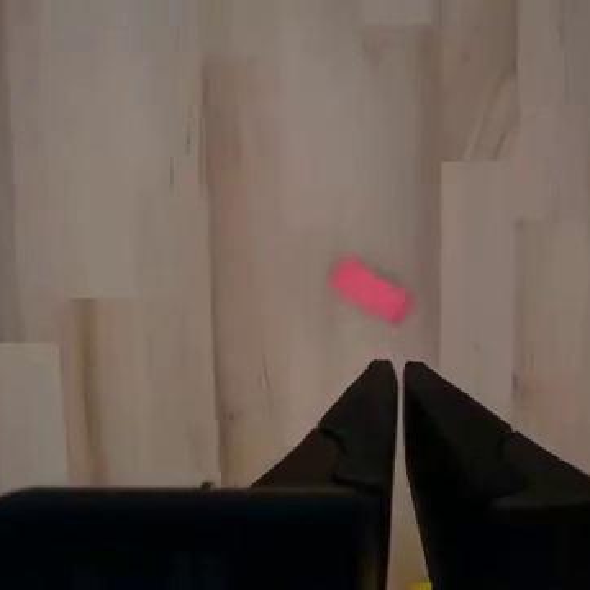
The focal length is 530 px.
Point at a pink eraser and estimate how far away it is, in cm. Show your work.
Pixel: (382, 297)
Endpoints: (336, 270), (405, 312)
Span in the image = √((405 - 336)² + (312 - 270)²) = 81 px
Physical span ≈ 4.9 cm
Distance = focal length · physical span / span in the image = 530 · 4.9 / 81 = 32.1 cm
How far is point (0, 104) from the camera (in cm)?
30.2
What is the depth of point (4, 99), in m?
0.302
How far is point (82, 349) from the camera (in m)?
0.318
